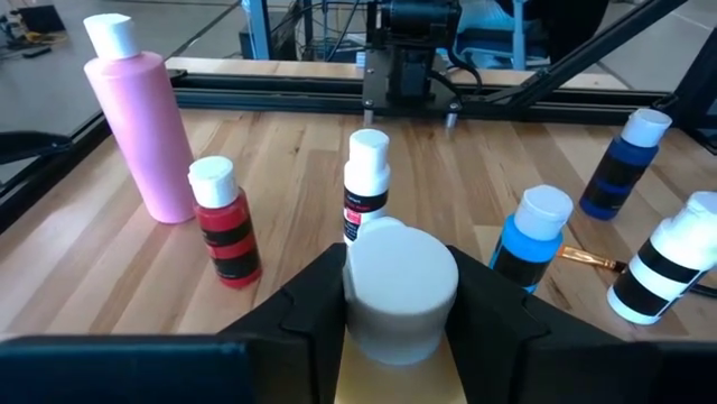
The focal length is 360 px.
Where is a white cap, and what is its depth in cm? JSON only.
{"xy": [110, 27], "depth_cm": 23.0}
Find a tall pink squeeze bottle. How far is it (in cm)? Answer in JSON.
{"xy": [128, 76], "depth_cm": 23.9}
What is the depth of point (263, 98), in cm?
48.1
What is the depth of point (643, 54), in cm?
321.9
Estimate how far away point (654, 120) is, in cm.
28.3
